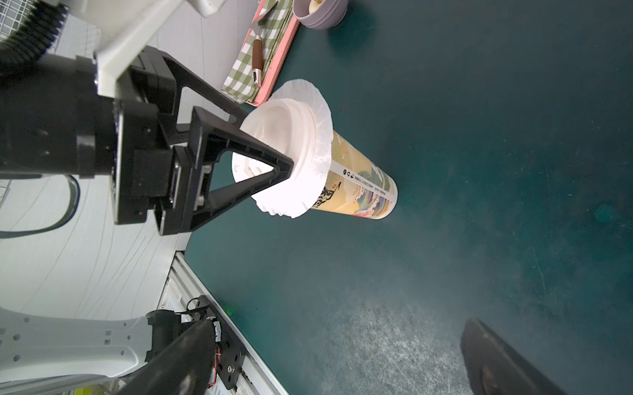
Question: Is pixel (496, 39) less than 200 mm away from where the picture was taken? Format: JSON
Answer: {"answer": false}

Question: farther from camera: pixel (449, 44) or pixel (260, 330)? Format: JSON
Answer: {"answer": "pixel (260, 330)"}

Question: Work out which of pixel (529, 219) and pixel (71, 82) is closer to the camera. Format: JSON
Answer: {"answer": "pixel (71, 82)"}

